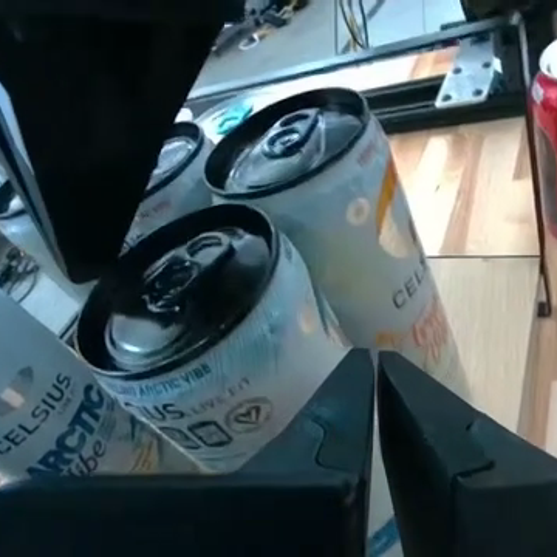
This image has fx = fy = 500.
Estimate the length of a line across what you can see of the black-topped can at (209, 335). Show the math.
Physical size: about 5.0 cm
Edge pixels: (133, 412), (295, 250)
Apparent size = sqrt((295 - 133)^2 + (412 - 250)^2) = 229 px
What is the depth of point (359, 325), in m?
0.16
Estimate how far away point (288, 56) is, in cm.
322.3
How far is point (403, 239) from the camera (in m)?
0.16
